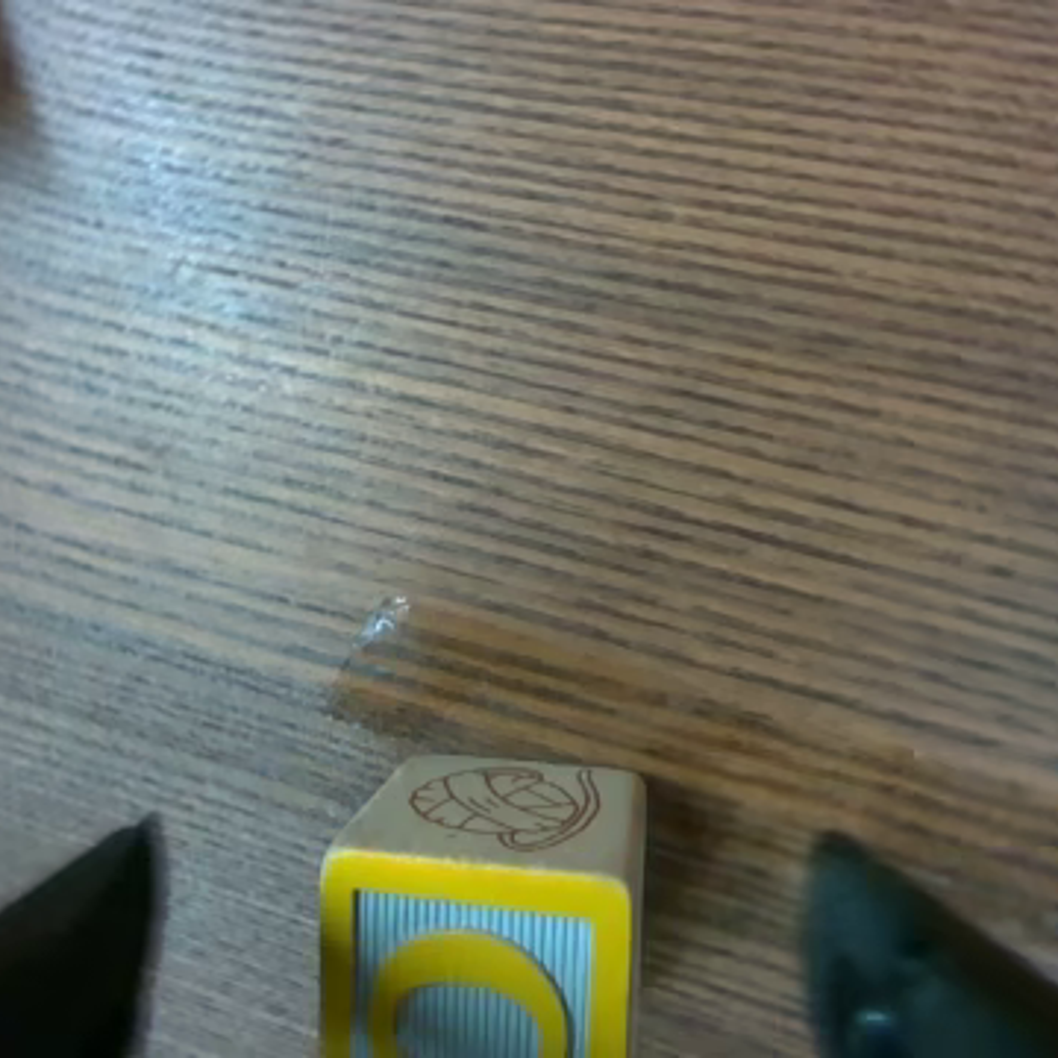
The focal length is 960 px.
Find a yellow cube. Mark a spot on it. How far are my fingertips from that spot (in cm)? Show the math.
Where the fingertips would meet: at (479, 875), depth ≈ 9.5 cm
Yellow cube: at (480, 868), depth ≈ 8.7 cm
Ahead = object depth - fingertip depth = 8.7 - 9.5 = -0.8 cm
Right of the fingertips ≈ 0.0 cm
Down from the fingertips ≈ -0.4 cm
Straight-line distance = √(ahead² + right² + down²) = √((-0.8)² + 0.0² + (-0.4)²) = 0.9 cm
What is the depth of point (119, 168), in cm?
12.1
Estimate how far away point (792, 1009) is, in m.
0.111
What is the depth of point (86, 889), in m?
0.081
